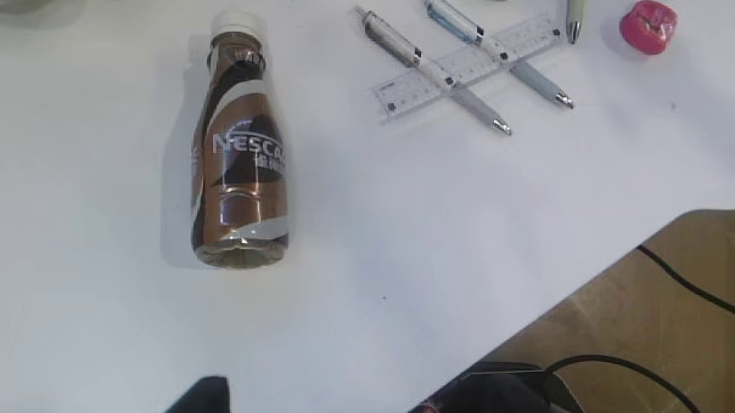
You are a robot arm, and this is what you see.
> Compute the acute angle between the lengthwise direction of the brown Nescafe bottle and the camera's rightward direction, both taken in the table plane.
86°
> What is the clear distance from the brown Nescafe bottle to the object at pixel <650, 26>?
288 millimeters
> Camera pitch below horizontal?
68°
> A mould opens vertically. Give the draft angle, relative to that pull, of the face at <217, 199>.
65°
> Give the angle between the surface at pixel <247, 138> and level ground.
10°
